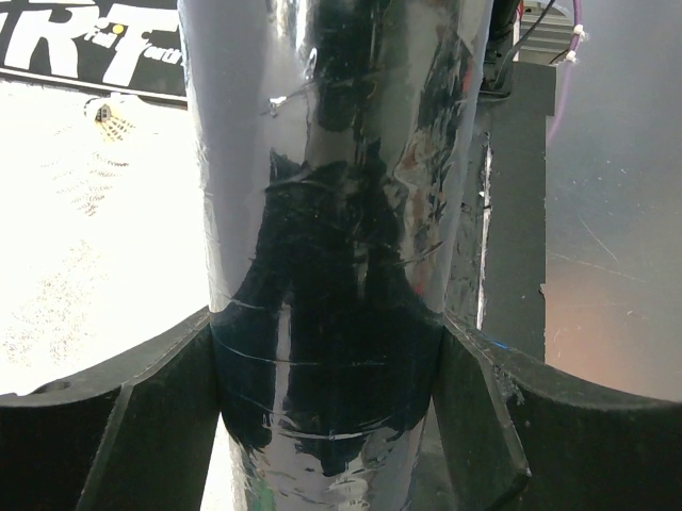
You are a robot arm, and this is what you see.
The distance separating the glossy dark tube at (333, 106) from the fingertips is 8.9 centimetres.
